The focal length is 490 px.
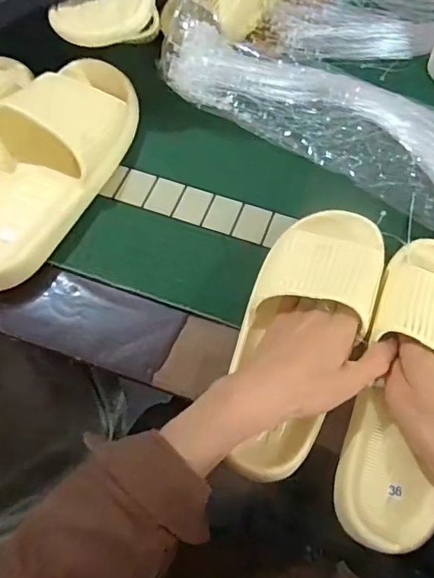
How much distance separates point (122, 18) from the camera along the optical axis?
1.573 ft

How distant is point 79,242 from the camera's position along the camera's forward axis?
48.3 centimetres

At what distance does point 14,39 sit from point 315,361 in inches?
18.62

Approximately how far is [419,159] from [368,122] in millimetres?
68

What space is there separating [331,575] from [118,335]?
0.269 m

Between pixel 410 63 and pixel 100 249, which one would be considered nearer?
pixel 100 249

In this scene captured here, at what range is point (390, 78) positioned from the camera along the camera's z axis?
54.3 centimetres

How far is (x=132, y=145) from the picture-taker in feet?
1.716

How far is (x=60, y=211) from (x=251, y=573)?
0.357 metres

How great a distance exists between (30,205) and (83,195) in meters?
0.048

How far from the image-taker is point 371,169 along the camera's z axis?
19.06 inches

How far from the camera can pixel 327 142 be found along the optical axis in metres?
0.503

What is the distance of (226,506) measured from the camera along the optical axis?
17.59 inches

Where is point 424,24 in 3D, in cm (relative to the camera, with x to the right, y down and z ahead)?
(25.3, -32.3, 56.1)

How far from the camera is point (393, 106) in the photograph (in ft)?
1.648

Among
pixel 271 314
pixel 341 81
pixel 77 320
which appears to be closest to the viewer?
pixel 271 314

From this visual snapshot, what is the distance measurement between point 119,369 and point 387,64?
0.451 m

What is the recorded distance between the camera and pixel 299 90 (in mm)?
512

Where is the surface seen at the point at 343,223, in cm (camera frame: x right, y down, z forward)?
(11.8, -6.1, 44.2)

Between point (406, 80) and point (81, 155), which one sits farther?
point (406, 80)

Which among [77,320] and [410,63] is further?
[410,63]

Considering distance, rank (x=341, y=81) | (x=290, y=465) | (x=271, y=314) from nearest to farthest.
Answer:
(x=290, y=465), (x=271, y=314), (x=341, y=81)

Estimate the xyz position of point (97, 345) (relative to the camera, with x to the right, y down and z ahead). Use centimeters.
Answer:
(-10.1, 4.8, 44.4)
